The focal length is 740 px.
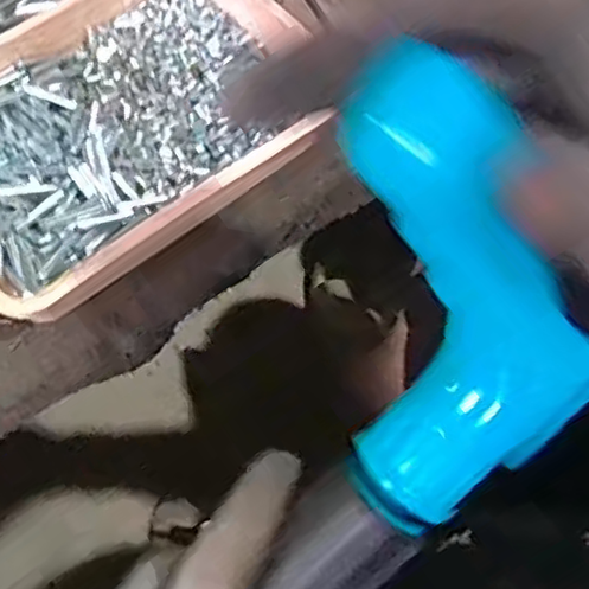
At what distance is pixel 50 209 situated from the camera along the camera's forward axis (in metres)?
0.330

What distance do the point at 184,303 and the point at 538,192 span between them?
0.219m

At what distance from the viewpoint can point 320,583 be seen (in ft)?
0.804

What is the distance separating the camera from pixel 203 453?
911 millimetres

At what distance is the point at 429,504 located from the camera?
0.745ft

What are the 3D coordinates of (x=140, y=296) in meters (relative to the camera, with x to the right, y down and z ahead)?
(-0.074, 0.001, 0.348)

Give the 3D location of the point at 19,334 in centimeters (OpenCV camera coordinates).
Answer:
(-12.6, 1.9, 32.6)

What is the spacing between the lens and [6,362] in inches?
12.71

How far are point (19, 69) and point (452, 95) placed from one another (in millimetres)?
264

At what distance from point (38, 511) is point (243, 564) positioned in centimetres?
69.2

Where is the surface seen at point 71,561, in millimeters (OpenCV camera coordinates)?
(-255, 301, 838)

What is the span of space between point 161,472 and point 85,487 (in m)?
0.092

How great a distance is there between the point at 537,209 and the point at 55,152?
24.5 centimetres

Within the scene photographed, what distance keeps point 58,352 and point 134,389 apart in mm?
582

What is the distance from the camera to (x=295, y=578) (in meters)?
0.246

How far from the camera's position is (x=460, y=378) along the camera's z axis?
0.222 metres

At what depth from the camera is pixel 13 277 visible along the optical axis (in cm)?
30.8

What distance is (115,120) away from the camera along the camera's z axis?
36.0cm
